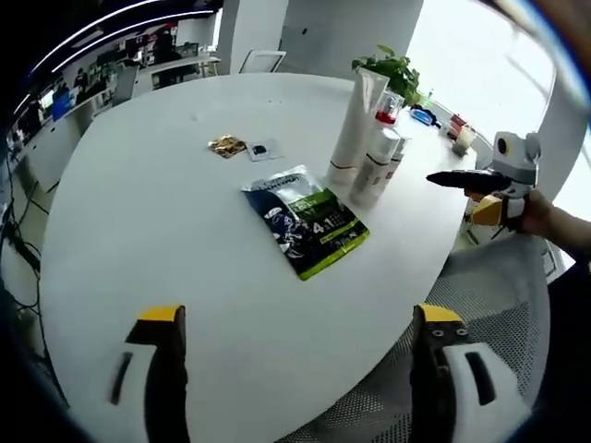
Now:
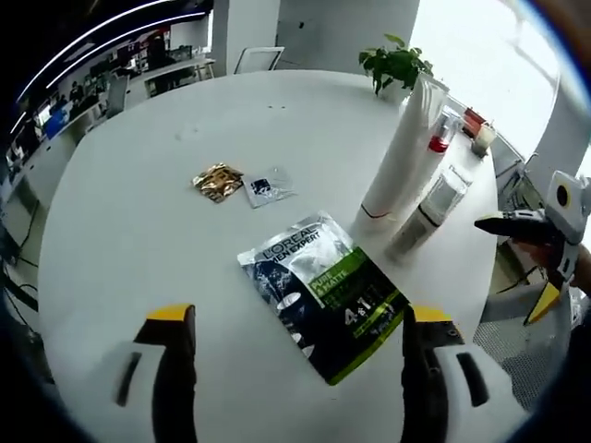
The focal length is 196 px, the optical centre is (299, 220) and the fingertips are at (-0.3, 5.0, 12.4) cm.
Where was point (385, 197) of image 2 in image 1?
[346, 151]
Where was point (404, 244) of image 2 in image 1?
[361, 183]
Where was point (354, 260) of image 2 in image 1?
[323, 195]
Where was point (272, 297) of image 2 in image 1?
[261, 210]
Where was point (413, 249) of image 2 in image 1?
[368, 188]
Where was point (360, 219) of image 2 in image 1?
[330, 172]
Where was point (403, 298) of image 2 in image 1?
[362, 225]
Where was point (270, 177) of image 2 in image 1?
[266, 145]
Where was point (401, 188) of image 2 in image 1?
[357, 147]
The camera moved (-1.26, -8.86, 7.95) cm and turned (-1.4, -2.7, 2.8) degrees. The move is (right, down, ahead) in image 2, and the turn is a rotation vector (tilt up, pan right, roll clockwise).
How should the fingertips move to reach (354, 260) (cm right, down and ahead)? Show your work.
In image 1: (323, 195)
Lens distortion: small
Corrected for the turn = (323, 195) rotated by (1.4, 2.7, -2.8) degrees = (331, 189)
Parallax in y = 189 - 260 = -71 px
Pixels from centre = 189 - 220 = -31 px
Depth = (focal length * move down - pixels from centre * move ahead) / parallax = (196 * (-8.86) - (-31) * 7.95) / (-71) = (-1736.56 - (-246.45)) / (-71) = -1490.11 / (-71) = 21.0 cm
Right of the camera ≈ 6.1 cm
Down from the camera ≈ 4.5 cm
From the fingertips = (right, down, depth) - fingertips = (6.1, 4.5, 21.0) - (-0.3, 5.0, 12.4) = (6.4, -0.5, 8.6) cm
Would closing now pinch that exact spot? no
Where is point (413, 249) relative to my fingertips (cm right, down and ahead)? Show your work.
In image 1: (368, 188)
Lens distortion: too large to triangulate
Estimated depth ≈ 17.9 cm
Right of the camera ≈ 11.9 cm
Down from the camera ≈ 3.0 cm
From the fingertips = (right, down, depth) - fingertips = (11.9, 3.0, 17.9) - (-0.3, 5.0, 12.4) = (12.2, -2.0, 5.5) cm
Would closing now pinch that exact spot? no
